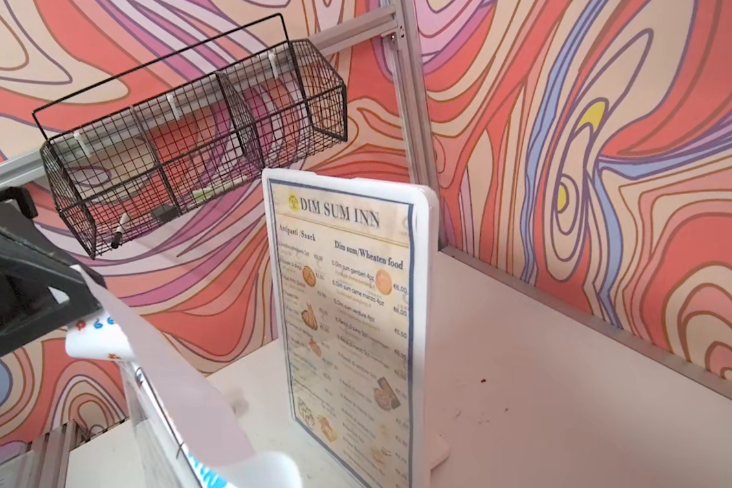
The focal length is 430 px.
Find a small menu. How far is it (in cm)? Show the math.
Pixel: (340, 235)
Opposite edges: (338, 190), (364, 485)
Span in pixels = √((364 - 338)² + (485 - 190)²) = 296 px
True span ≈ 28.3 cm
Depth = focal length × true span / span in pixels = 430 × 28.3 / 296 = 41.1 cm
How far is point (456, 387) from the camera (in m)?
0.54
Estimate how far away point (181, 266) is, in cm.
71.9
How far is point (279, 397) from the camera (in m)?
0.63
